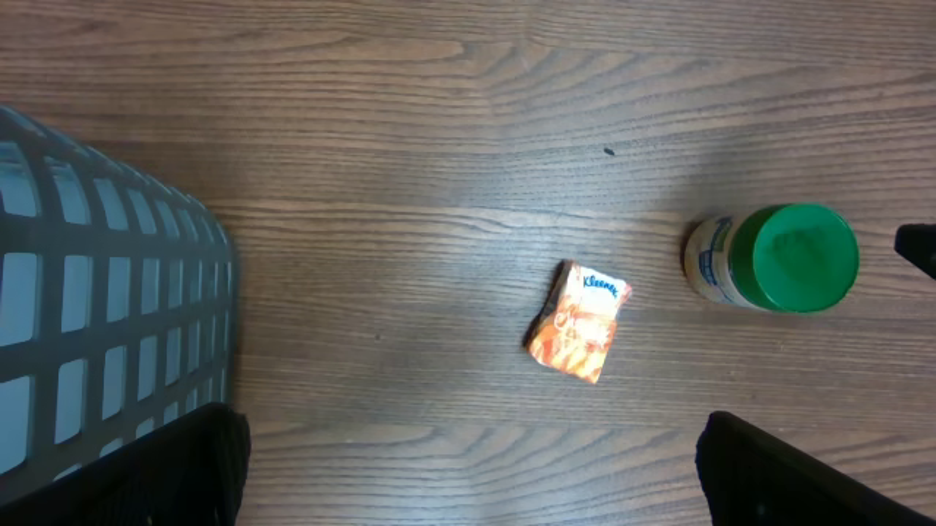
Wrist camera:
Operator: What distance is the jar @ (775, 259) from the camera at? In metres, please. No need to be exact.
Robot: about 0.28m
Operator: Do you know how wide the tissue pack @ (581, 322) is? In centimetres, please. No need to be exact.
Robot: about 5cm
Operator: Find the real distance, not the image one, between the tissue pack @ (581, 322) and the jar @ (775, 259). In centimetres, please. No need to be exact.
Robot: about 12cm
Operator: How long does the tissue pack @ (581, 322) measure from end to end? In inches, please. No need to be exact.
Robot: about 3in
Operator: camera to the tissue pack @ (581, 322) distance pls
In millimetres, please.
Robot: about 324mm
